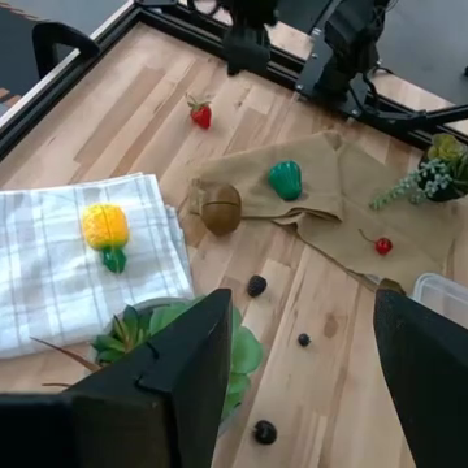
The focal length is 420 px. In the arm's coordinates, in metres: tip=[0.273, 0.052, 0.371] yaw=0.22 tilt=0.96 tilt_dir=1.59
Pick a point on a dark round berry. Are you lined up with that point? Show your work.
Dark round berry: at (265, 429)
Going straight down, the gripper lands at: (181, 460)
Offset right in the image ~ 0.083 m
Offset up in the image ~ 0.029 m
Image right, in the arm's axes = (cos(yaw), sin(yaw)) = (cos(0.22), sin(0.22)) = (0.976, 0.218)
Image up, in the arm's axes = (-sin(yaw), cos(yaw)) = (-0.218, 0.976)
Move = offset right * image right + offset up * image up = 0.083 * (0.976, 0.218) + 0.029 * (-0.218, 0.976) = (0.075, 0.046) m
Target = tip + move = (0.273, 0.052) + (0.075, 0.046) = (0.348, 0.098) m
Distance to move = sqrt(0.075**2 + 0.046**2) = 0.088 m
Lined up (within 0.02 m)? 0.088 >= 0.02, so no
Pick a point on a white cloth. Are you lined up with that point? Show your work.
White cloth: at (29, 286)
Going straight down, the gripper lands at: (181, 460)
Offset right in the image ~ -0.181 m
Offset up in the image ~ 0.157 m
Image right, in the arm's axes = (cos(yaw), sin(yaw)) = (cos(0.22), sin(0.22)) = (0.976, 0.218)
Image up, in the arm's axes = (-sin(yaw), cos(yaw)) = (-0.218, 0.976)
Move = offset right * image right + offset up * image up = -0.181 * (0.976, 0.218) + 0.157 * (-0.218, 0.976) = (-0.211, 0.114) m
Target = tip + move = (0.273, 0.052) + (-0.211, 0.114) = (0.062, 0.166) m
Distance to move = sqrt((-0.211)**2 + 0.114**2) = 0.240 m
Lined up (within 0.02 m)? 0.240 >= 0.02, so no
